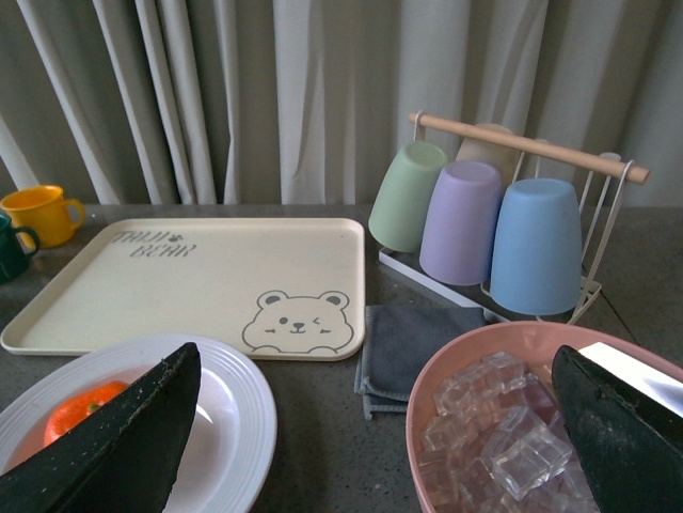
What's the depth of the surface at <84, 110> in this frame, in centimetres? 62.1 centimetres
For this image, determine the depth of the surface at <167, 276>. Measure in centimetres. 53.4 centimetres
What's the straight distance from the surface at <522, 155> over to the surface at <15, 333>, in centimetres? 56.5 centimetres
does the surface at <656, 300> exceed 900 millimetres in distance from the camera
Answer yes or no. no
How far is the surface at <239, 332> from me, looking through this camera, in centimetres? 44.2 centimetres
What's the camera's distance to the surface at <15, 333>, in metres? 0.443 metres
